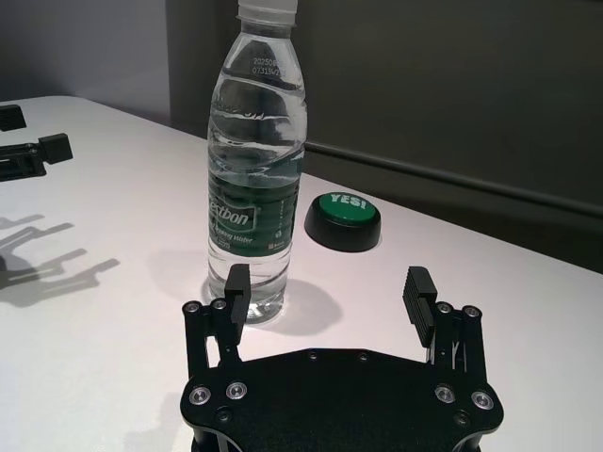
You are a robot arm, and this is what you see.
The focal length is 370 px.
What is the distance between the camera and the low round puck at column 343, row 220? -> 40.3 cm.
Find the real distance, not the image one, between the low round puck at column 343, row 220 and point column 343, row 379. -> 30.2 cm.
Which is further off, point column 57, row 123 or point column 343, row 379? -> Point column 57, row 123.
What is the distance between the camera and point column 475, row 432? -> 9.4 cm.
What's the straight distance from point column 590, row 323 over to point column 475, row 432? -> 36.0 cm.
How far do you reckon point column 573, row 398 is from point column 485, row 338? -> 7.2 cm.
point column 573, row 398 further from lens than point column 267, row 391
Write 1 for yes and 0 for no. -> 1
